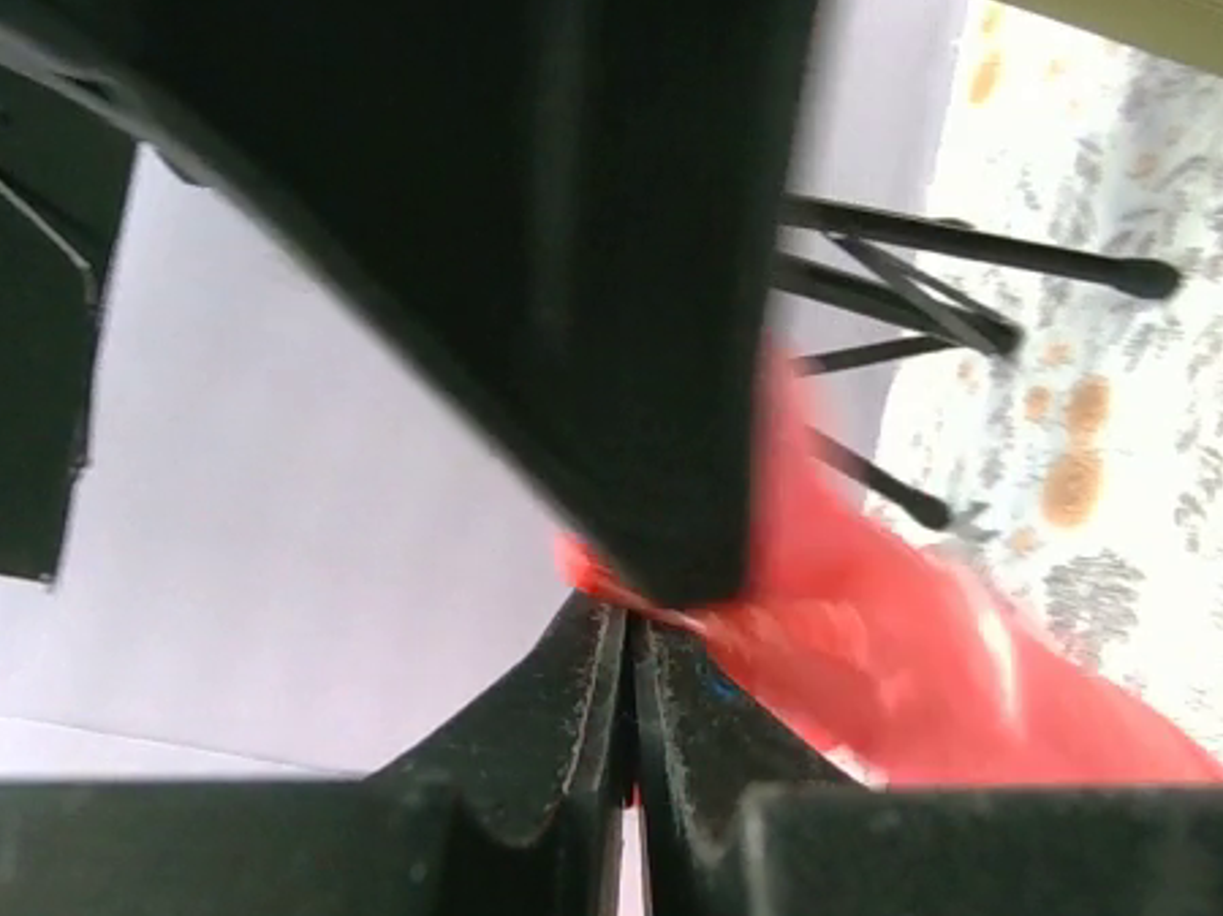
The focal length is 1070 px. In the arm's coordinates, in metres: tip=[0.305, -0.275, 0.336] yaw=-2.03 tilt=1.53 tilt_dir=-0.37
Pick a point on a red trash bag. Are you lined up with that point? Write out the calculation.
Red trash bag: pixel (876, 645)
Going straight down, the gripper lands at: (858, 644)
Error right in the image ≈ -0.004 m
Error up in the image ≈ 0.004 m
Image right, in the arm's axes = (cos(yaw), sin(yaw)) = (cos(-2.03), sin(-2.03)) = (-0.443, -0.896)
Image up, in the arm's axes = (-sin(yaw), cos(yaw)) = (0.896, -0.443)
Move = error right × image right + error up × image up = -0.004 × (-0.443, -0.896) + 0.004 × (0.896, -0.443) = (0.005, 0.002) m
New position = tip + move = (0.305, -0.275) + (0.005, 0.002) = (0.310, -0.273) m
Length of the move = √(0.005² + 0.002²) = 0.005 m
Lined up (within 0.02 m)? 0.005 < 0.02, so yes
